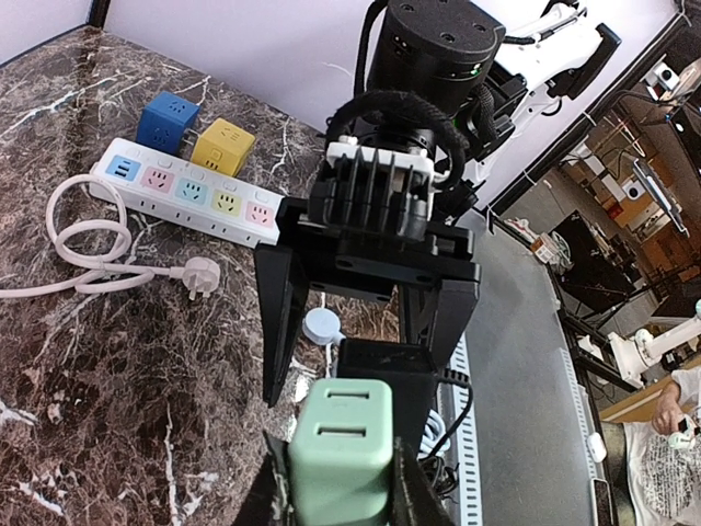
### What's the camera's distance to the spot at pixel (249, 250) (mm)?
About 427mm from the camera.

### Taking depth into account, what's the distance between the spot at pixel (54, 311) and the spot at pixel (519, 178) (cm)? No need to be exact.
About 87cm apart.

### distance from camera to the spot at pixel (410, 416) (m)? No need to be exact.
Maybe 0.15m.

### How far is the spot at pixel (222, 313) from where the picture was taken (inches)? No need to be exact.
14in or so.

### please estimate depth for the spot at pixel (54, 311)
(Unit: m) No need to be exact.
The camera is 0.26m from the spot at pixel (54, 311).

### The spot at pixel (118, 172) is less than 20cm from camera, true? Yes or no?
No

